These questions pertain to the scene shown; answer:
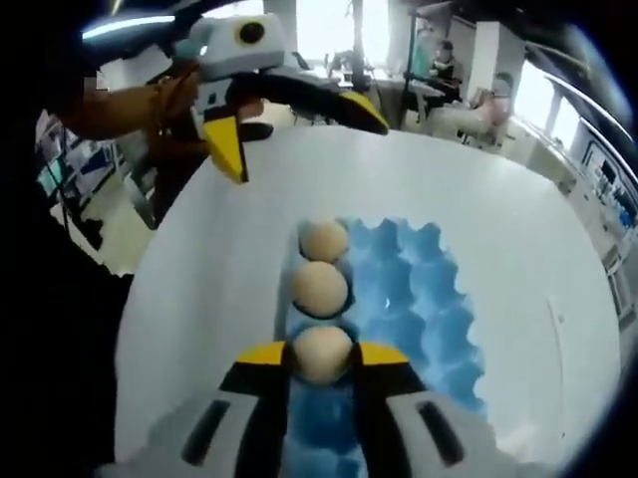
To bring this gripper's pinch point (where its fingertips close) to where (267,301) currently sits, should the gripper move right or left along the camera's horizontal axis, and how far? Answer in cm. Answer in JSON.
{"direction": "left", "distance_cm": 6.0}

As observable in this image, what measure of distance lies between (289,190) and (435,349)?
25.0 cm

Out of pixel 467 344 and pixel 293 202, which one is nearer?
pixel 467 344

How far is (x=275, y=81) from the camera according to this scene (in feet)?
0.481

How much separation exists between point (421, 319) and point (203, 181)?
36.2 cm

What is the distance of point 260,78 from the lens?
145 millimetres

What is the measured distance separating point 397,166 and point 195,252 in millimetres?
329

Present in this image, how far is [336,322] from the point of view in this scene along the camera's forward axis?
0.443 ft

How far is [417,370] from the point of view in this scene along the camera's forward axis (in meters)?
0.108

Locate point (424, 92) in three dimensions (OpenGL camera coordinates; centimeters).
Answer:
(85.5, 128.9, -124.1)

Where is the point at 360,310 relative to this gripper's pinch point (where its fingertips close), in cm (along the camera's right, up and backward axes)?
(1.4, 1.2, -0.6)

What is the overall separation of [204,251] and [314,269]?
15.2 cm

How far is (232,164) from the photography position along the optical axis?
0.095m

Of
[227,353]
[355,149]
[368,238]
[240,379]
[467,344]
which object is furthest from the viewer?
[355,149]

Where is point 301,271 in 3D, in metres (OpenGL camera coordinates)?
(-0.013, -0.017, -0.135)

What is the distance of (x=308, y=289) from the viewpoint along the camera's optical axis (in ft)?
0.430

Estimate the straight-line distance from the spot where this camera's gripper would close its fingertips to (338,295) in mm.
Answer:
24

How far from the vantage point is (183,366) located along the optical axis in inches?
5.28

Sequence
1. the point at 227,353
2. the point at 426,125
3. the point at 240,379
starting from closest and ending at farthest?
1. the point at 240,379
2. the point at 227,353
3. the point at 426,125

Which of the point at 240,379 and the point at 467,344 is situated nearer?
the point at 240,379

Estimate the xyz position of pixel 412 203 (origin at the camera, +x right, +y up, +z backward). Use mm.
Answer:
(122, 57, -262)

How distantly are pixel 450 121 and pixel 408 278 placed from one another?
194.9 cm

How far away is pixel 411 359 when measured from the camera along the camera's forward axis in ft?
0.394

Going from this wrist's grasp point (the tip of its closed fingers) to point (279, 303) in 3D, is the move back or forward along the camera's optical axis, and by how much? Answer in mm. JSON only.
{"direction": "forward", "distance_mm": 51}

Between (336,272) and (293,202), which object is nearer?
(336,272)

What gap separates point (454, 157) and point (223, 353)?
52.3 centimetres

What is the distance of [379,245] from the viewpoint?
0.191 metres
